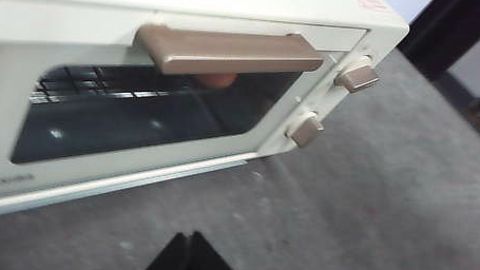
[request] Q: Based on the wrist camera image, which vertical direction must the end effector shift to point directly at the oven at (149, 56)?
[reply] For the jaws to point directly at the oven at (149, 56), the camera frame direction is up.
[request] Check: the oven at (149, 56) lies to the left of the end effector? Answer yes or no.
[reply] Yes
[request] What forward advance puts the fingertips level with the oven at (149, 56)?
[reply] The approach depth from the fingertips to the oven at (149, 56) is about 5 in.
